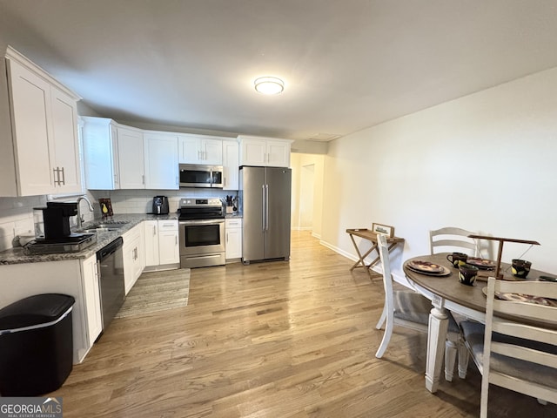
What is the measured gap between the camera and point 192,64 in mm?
2020

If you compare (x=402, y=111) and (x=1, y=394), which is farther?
(x=402, y=111)

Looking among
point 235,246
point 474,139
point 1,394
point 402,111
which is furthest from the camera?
point 235,246

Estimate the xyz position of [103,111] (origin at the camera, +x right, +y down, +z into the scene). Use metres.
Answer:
(-2.69, -1.50, 3.40)

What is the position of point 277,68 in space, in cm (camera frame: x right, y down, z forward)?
(-1, -131, 206)

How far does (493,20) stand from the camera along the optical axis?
143 cm

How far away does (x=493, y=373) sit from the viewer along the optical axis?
1240 millimetres

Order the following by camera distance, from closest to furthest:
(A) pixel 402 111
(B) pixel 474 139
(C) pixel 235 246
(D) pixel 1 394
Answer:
1. (D) pixel 1 394
2. (B) pixel 474 139
3. (A) pixel 402 111
4. (C) pixel 235 246

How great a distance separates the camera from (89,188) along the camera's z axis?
130 inches

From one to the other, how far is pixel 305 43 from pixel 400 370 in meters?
2.70

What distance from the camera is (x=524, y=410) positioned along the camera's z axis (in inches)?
57.7

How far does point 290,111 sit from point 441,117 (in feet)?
6.46

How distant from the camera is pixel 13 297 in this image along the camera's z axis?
1.67 meters

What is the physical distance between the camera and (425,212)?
3084 mm

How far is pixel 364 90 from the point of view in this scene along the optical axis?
8.09 feet

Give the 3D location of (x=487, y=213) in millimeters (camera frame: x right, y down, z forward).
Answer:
(2275, 52, 2408)

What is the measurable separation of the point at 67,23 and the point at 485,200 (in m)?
4.00

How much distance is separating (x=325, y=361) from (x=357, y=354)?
0.30 meters

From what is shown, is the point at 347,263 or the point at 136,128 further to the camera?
the point at 347,263

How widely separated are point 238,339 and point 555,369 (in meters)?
2.16

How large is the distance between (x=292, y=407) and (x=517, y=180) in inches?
112

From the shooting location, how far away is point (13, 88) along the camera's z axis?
153cm

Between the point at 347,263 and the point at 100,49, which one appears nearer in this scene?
the point at 100,49
